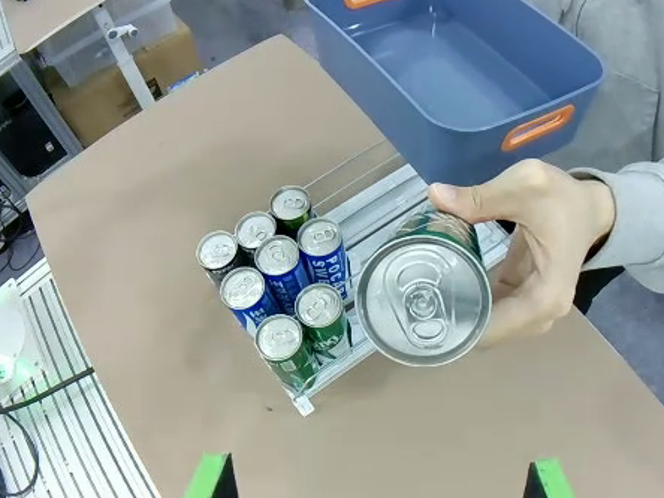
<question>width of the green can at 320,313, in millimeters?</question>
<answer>46 millimeters</answer>
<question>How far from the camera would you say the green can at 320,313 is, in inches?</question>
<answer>22.4 inches</answer>
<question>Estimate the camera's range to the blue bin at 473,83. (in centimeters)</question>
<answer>56.2 centimeters</answer>
